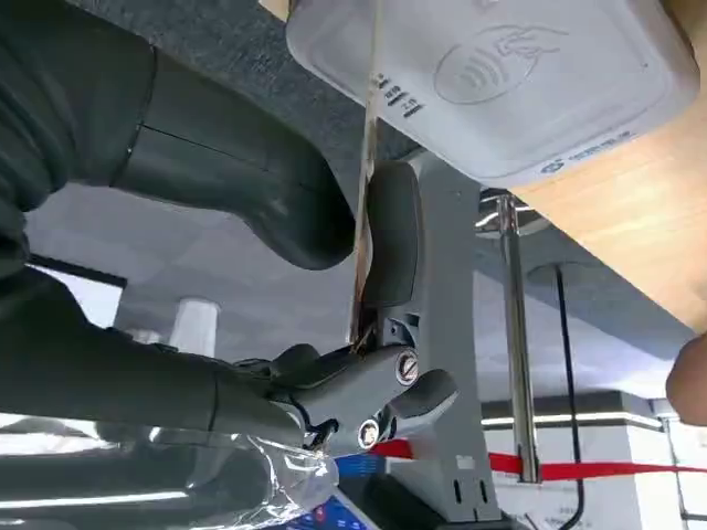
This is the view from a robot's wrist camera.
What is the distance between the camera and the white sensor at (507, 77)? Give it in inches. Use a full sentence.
The camera is separated from the white sensor at (507, 77) by 6 in.
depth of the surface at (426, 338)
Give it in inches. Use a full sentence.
The distance between the lens and the surface at (426, 338) is 46 in.
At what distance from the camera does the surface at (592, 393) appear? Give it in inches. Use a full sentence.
The surface at (592, 393) appears at a camera distance of 184 in.
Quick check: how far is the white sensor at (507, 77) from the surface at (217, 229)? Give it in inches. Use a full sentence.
The segment joining the white sensor at (507, 77) and the surface at (217, 229) has a length of 74 in.
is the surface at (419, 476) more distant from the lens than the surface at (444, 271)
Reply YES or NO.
NO.
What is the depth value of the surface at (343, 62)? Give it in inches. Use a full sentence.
In this image, the depth of the surface at (343, 62) is roughly 6 in.
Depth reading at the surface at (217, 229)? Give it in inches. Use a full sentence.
From where the picture was taken, the surface at (217, 229) is about 76 in away.
